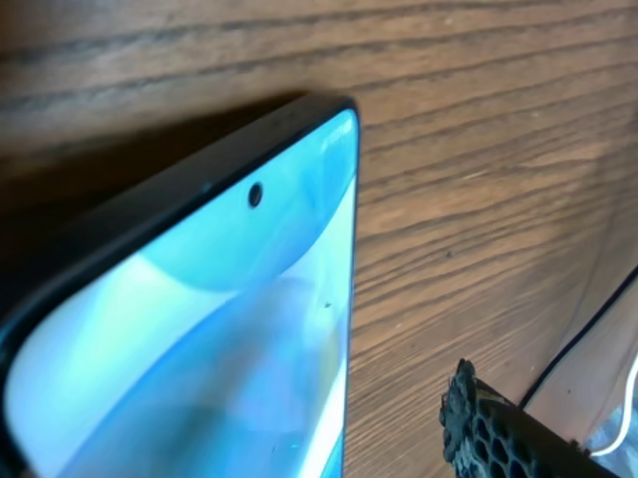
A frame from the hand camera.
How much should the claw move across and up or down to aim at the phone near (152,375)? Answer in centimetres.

Approximately 2.3 cm to the left and 2.5 cm up.

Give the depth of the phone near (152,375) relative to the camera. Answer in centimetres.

It's 6.6 cm away.

